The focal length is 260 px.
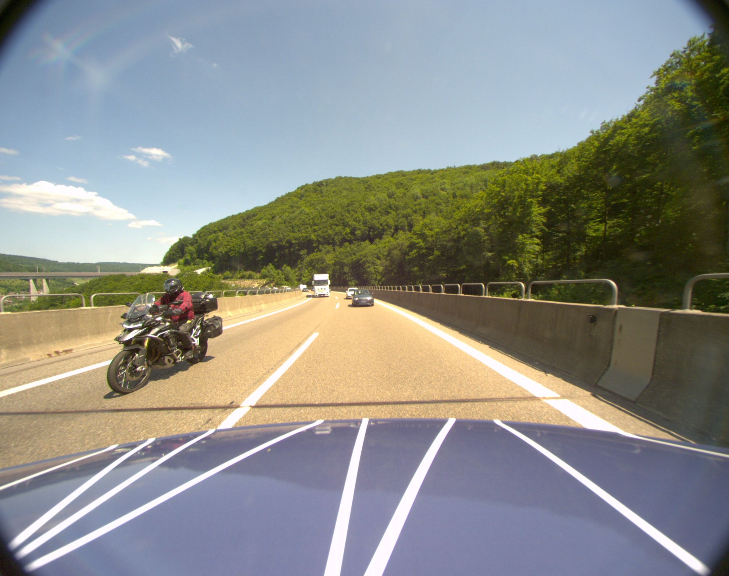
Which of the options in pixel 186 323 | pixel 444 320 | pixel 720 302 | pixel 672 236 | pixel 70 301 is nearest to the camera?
pixel 186 323

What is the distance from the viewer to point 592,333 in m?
3.83

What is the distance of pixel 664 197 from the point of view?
4664 cm

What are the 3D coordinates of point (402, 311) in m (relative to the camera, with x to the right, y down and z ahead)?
(2.15, 1.21, 15.17)

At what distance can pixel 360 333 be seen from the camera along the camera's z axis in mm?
8624

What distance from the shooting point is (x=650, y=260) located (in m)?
41.2

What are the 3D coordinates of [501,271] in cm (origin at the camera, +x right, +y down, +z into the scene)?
(3402, -482, 6434)

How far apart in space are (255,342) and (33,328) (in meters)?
4.92

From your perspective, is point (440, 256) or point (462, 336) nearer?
point (462, 336)

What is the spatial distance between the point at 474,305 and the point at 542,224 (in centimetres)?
5331

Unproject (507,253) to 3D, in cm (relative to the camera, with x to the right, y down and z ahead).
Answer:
(2838, -751, 5133)

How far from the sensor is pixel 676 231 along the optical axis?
3978 cm

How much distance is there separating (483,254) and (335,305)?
46531 mm

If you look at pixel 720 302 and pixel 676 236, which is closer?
pixel 720 302

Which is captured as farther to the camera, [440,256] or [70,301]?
[440,256]

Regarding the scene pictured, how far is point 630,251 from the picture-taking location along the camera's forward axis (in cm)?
4895

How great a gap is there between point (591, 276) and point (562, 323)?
51.7m

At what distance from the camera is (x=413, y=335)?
795 cm

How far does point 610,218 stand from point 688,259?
50.8 feet

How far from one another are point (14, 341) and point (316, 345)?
22.0ft

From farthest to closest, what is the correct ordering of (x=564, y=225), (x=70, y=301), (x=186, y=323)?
(x=564, y=225) → (x=70, y=301) → (x=186, y=323)

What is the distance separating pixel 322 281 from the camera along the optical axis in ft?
150

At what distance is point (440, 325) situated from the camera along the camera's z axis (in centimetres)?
962
